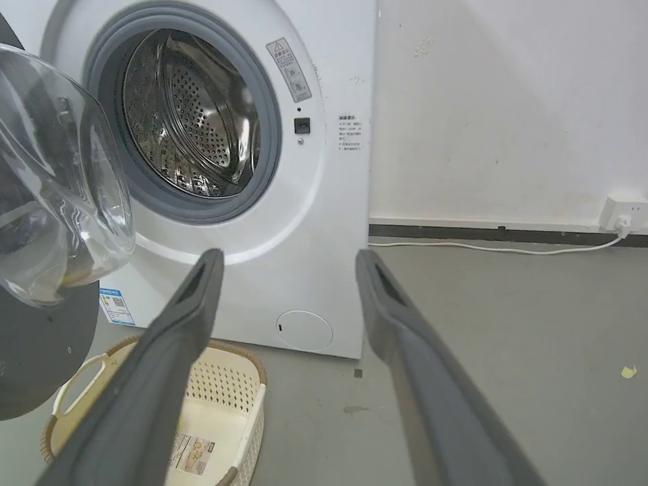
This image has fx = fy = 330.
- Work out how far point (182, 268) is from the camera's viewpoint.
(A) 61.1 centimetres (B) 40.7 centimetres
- (A) 61.1 centimetres
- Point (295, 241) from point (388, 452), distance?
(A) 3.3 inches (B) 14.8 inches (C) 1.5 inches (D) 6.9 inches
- (B) 14.8 inches
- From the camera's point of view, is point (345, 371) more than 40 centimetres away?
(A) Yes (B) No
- (A) Yes
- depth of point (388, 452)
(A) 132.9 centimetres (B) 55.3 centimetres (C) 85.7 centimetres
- (B) 55.3 centimetres
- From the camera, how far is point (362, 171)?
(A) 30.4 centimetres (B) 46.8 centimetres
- (B) 46.8 centimetres
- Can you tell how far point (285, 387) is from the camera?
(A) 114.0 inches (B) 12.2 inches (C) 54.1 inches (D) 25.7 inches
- (D) 25.7 inches
